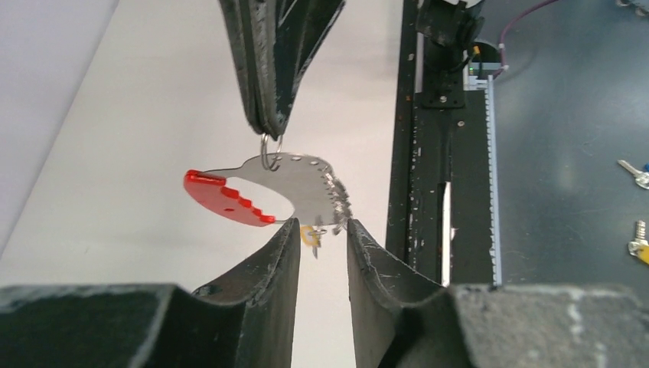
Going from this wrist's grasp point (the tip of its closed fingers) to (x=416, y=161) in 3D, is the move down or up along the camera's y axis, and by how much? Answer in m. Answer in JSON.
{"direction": "up", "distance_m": 0.057}

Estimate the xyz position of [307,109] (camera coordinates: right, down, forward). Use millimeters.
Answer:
(-36, -142, 616)

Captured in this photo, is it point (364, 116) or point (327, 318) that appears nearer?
point (327, 318)

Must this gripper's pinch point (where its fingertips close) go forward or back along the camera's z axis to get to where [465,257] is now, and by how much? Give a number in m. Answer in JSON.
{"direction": "forward", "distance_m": 0.326}

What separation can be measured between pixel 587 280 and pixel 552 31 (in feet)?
1.420

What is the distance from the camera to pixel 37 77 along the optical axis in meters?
0.658

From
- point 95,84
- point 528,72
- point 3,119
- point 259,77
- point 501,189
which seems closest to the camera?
point 259,77

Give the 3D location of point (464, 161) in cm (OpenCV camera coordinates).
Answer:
(22.3, -3.8, 52.7)

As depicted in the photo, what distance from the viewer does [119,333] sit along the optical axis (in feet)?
0.103

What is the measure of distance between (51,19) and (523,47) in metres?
0.933

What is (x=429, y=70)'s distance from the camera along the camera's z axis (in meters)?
0.590

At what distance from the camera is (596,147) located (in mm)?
501

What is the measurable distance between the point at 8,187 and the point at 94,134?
6.82 inches

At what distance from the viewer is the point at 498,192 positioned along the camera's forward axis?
1.642ft

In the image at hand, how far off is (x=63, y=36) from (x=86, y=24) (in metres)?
0.073

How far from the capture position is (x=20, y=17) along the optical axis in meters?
0.623

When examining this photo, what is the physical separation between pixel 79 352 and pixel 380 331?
4.3cm

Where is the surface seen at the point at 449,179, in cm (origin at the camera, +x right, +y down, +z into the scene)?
(19.6, -1.0, 52.1)

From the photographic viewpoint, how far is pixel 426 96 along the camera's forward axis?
0.574m

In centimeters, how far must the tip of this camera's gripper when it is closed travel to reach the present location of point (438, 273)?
38.1

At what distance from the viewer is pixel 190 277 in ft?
1.763

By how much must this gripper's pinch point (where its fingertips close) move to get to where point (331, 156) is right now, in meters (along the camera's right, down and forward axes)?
(0.010, -0.067, 0.425)

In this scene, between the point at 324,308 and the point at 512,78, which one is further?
the point at 512,78

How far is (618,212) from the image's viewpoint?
0.464m

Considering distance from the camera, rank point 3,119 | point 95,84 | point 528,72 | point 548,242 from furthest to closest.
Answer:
1. point 95,84
2. point 3,119
3. point 528,72
4. point 548,242

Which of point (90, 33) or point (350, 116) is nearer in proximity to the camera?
point (350, 116)

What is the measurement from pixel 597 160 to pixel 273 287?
0.597 metres
